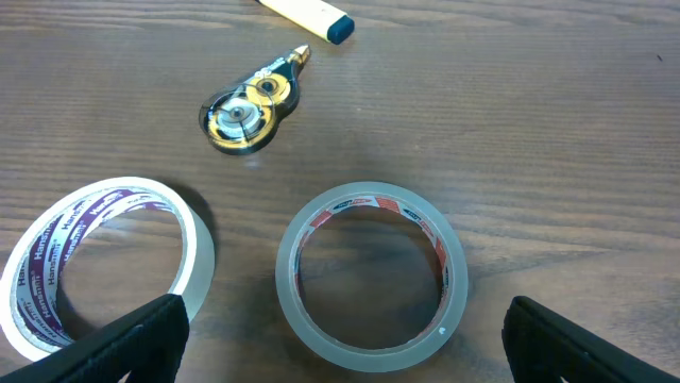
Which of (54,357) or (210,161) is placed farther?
(210,161)

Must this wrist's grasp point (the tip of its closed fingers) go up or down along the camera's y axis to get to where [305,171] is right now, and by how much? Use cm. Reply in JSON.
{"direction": "up", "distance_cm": 4.6}

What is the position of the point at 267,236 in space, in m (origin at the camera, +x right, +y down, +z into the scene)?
(-0.042, 0.025, 0.191)

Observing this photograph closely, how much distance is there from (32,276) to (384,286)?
173mm

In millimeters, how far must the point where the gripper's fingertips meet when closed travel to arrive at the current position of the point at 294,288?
75

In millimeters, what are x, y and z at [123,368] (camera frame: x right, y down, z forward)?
(-46, 37, 72)

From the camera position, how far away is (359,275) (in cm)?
18.0

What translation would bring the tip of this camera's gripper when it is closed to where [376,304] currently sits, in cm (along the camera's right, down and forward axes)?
(1.8, 2.3, 7.8)

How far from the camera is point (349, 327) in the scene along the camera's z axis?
0.168 metres

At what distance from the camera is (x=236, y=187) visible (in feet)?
0.676

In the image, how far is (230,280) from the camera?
0.593 feet

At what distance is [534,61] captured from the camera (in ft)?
0.814

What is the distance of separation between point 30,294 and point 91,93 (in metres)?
0.149

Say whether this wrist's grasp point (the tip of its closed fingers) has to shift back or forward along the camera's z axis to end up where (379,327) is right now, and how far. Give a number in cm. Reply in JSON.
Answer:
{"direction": "forward", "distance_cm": 7.3}

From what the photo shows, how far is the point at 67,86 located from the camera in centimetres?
24.9

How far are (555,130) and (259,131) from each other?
18.8 cm

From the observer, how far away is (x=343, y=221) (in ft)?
0.637

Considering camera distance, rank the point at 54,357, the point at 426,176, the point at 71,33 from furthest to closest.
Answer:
the point at 71,33 > the point at 426,176 > the point at 54,357

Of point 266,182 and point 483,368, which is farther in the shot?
point 266,182

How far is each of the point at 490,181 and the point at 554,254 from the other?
2.03 inches

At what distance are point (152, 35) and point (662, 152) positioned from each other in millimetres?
367

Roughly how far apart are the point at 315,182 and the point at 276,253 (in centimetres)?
4.8

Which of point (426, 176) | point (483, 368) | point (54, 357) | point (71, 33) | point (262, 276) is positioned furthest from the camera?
point (71, 33)

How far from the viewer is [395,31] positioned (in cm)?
26.7

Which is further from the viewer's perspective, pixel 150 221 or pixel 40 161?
pixel 40 161

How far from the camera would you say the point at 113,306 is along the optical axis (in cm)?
17.6

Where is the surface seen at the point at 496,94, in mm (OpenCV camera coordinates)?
(105, -67, 234)
